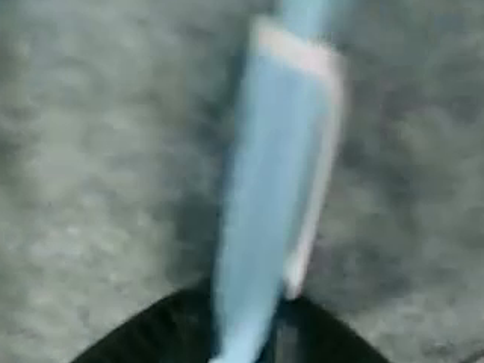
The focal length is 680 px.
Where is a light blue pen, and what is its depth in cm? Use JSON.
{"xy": [274, 141], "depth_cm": 10.0}
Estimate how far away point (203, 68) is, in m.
0.096
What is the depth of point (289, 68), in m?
0.093
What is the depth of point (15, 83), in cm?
9.8
